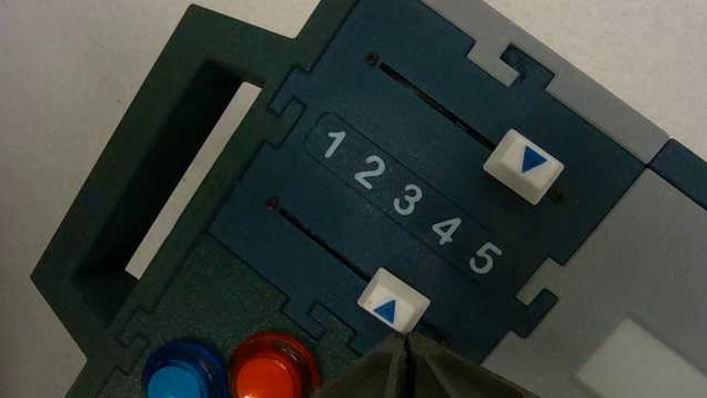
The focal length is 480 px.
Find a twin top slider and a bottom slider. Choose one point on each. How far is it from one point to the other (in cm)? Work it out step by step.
Twin top slider: pixel (523, 166), depth ~ 12.7 cm
Bottom slider: pixel (394, 302), depth ~ 14.3 cm
Offset across the image ~ 5.1 cm
Depth offset = 14.3 - 12.7 = 1.6 cm
Total distance = sqrt(offset across the image**2 + depth offset**2) = sqrt(5.1**2 + 1.6**2) = 5.3 cm
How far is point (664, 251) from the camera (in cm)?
13.8
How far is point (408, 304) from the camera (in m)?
0.143
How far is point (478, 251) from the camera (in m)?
0.145
